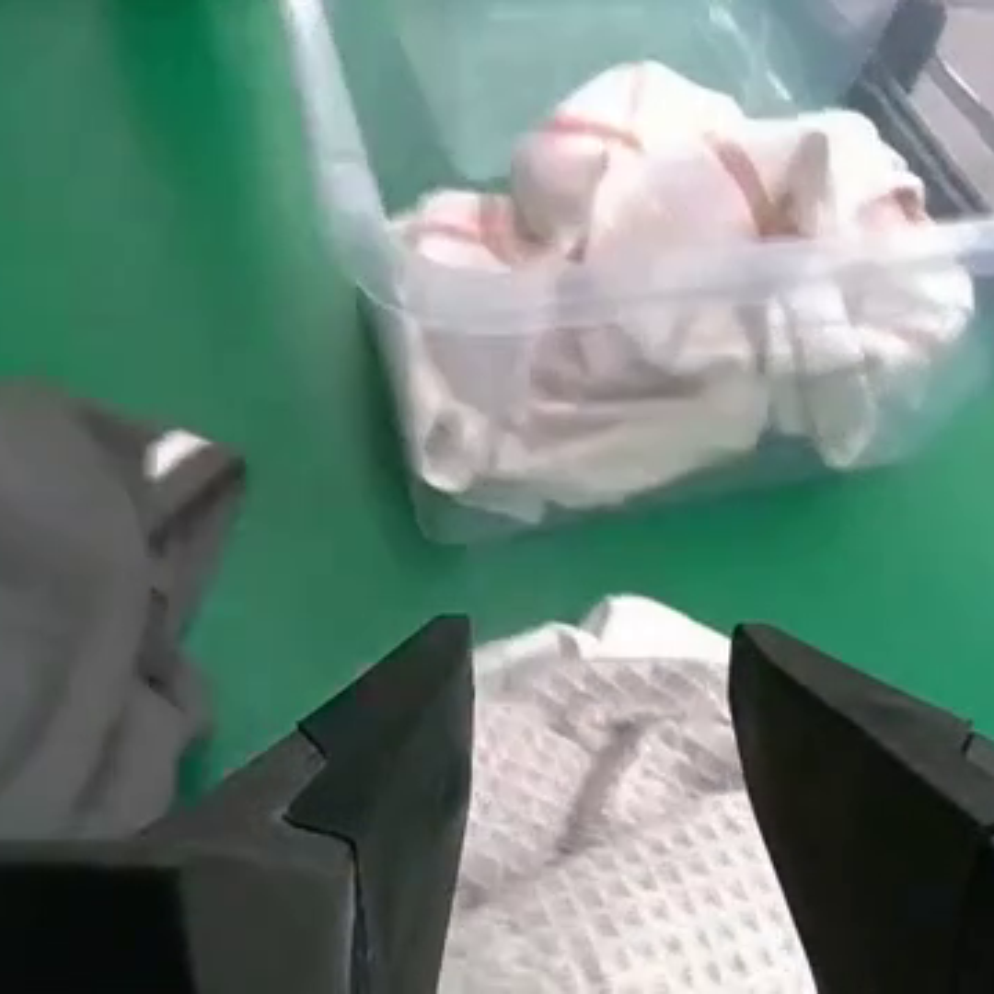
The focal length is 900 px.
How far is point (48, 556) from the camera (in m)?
0.26
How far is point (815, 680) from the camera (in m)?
0.09
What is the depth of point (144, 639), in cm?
27.1
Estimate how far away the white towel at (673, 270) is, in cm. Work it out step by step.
Actual span ~ 13.5 cm
Opposite edges: (641, 65), (705, 466)
Span in pixels = sqrt((705 - 641)**2 + (466 - 65)**2) = 406 px
Distance from the camera = focal length * actual span / span in pixels = 900 * 13.5 / 406 = 29.9 cm
